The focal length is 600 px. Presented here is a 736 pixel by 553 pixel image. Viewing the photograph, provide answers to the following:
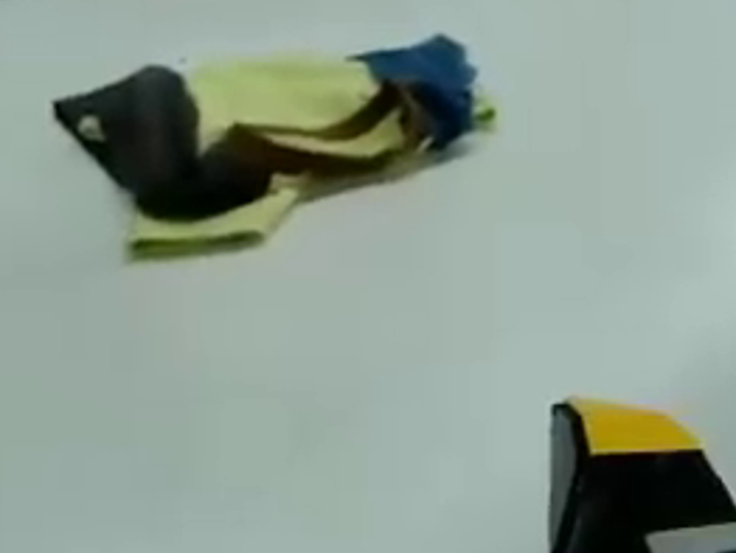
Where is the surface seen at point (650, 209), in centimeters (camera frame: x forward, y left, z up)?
(37.4, -19.4, 3.5)

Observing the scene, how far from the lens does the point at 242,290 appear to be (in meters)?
0.300

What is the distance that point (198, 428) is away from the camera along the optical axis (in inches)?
9.12

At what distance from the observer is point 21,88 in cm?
50.0

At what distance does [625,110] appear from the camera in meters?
0.502

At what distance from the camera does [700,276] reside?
318 millimetres

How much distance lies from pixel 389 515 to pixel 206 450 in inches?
2.93

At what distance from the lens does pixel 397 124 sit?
15.59 inches

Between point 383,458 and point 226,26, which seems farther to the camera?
point 226,26

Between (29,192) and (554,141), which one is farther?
(554,141)

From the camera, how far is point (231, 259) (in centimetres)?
31.9

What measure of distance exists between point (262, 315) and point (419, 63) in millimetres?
272

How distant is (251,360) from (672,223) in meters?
0.280

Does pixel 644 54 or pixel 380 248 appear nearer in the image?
pixel 380 248

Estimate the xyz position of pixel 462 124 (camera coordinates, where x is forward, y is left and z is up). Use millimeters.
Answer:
(417, -70, 106)

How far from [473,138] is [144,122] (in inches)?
9.60

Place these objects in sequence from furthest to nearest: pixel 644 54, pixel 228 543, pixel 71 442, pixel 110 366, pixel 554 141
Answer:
1. pixel 644 54
2. pixel 554 141
3. pixel 110 366
4. pixel 71 442
5. pixel 228 543

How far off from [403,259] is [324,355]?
82 millimetres

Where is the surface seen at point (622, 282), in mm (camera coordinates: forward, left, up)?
(316, -143, -9)

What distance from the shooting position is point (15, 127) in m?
0.432

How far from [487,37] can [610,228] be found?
39.4 centimetres

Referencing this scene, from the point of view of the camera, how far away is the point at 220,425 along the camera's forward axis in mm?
234

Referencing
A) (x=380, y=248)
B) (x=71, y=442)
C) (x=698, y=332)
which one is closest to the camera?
(x=71, y=442)
